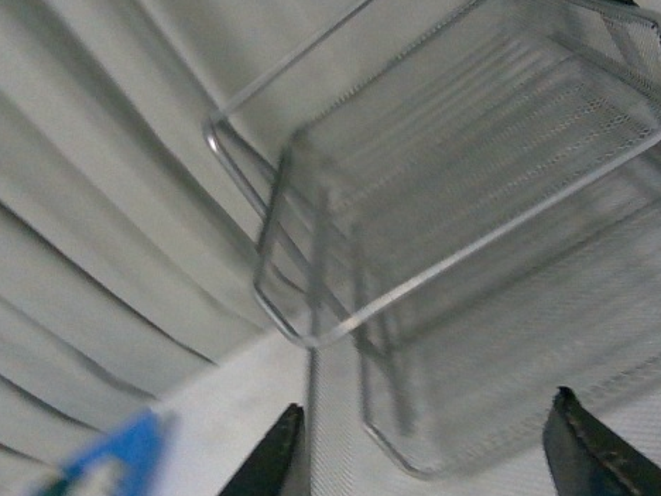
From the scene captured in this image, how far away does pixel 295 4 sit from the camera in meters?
0.527

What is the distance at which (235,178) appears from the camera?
18.05 inches

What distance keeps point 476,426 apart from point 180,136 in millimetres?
385

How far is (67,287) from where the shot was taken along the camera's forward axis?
2.110 feet

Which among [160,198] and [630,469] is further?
[160,198]

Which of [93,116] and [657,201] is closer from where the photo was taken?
[657,201]

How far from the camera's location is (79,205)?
60.5cm

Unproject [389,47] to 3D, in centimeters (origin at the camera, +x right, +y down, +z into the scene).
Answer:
(5.7, -19.3, 55.4)

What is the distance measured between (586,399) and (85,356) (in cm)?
59.1

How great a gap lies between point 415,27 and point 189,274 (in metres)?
0.352

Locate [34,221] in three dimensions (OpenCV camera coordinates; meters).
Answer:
(-0.306, -0.027, 0.596)

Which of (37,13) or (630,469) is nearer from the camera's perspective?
(630,469)

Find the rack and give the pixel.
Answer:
[497, 178]

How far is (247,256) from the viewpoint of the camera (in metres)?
0.641

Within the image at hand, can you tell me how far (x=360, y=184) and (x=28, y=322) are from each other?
16.56 inches

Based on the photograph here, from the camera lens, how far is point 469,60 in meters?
0.561

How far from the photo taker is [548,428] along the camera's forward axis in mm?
93

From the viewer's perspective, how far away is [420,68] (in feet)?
1.855
